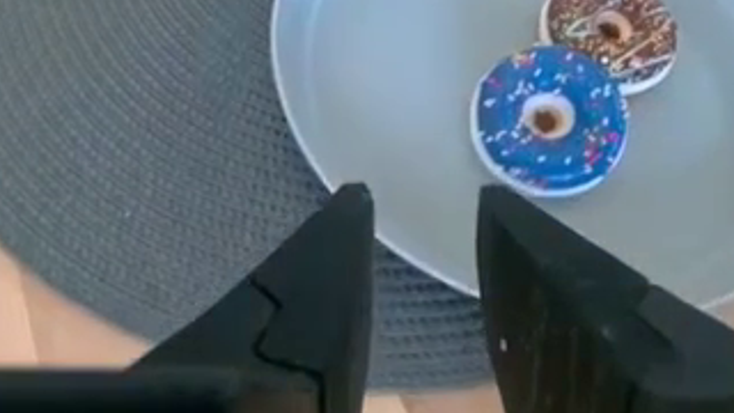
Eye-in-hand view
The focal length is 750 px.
Does hugging the right side of the frame give more or less clearance from the brown sprinkled donut @ <606, 17> than hugging the left side? Format: JSON
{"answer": "less"}
Within the frame, could more equal-width items be lined up side by side to the right of the brown sprinkled donut @ <606, 17> than to its left? Format: JSON
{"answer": "no"}
Relative to the purple-blue donut @ <551, 118>, is a rightward gripper move in the camera view a move away from or toward it? Format: JSON
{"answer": "toward"}
